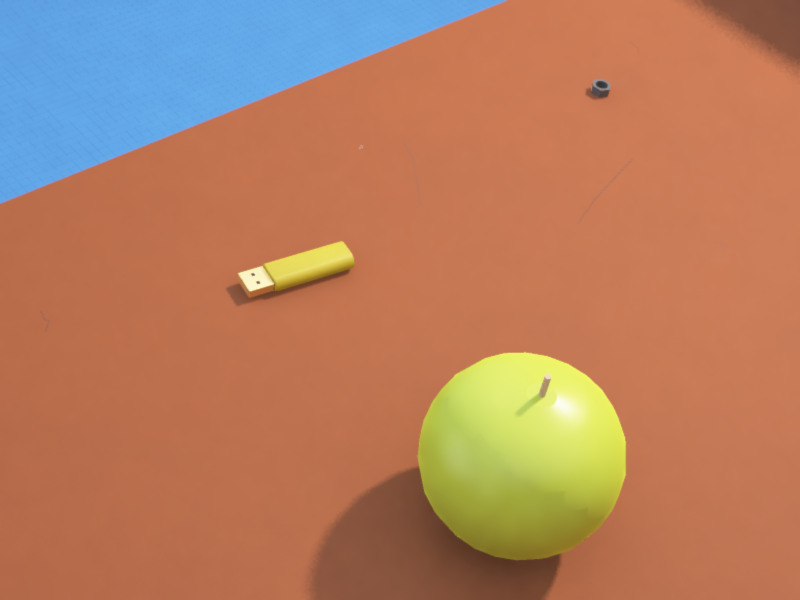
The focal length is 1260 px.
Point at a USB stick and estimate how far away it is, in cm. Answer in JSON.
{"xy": [296, 269], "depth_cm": 55.5}
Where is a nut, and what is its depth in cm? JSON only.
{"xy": [600, 88], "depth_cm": 68.8}
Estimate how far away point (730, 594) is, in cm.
47.9
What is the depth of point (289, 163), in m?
0.617
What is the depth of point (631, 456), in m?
0.519
